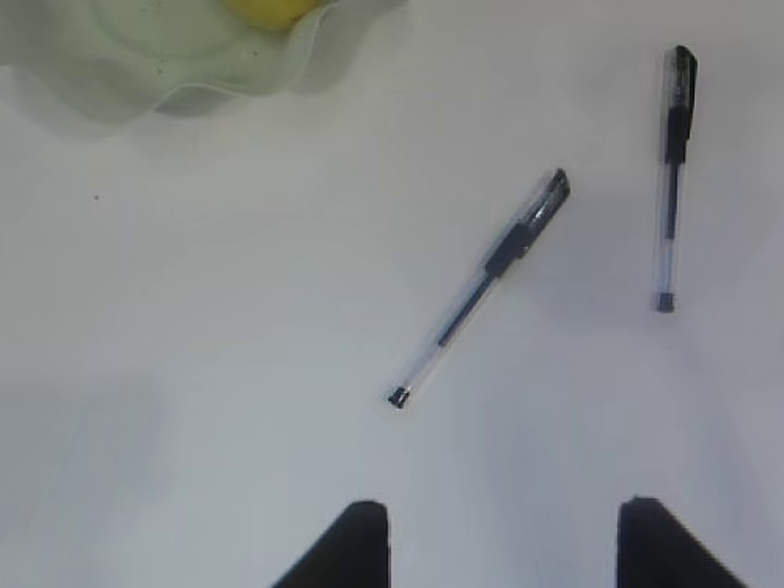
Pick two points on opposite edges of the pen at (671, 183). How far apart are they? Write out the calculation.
Physical size ≈ 14.9 cm
Endpoints: (660, 310), (683, 47)
Apparent size = √((683 - 660)² + (310 - 47)²) = 264 px
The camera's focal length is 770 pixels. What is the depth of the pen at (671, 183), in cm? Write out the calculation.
Distance = focal length · physical size / apparent size = 770 · 14.9 / 264 = 43.5 cm
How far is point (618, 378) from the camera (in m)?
0.392
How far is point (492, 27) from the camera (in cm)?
42.6
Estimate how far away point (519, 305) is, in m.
0.394
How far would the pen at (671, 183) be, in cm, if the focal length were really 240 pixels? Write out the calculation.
Distance = focal length · physical size / apparent size = 240 · 14.9 / 264 = 13.5 cm
